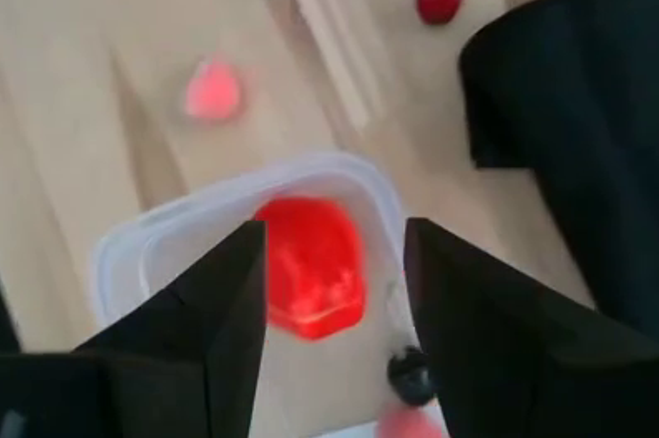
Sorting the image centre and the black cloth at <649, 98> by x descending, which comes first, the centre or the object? The object.
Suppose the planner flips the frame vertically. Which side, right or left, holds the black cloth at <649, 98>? Right.
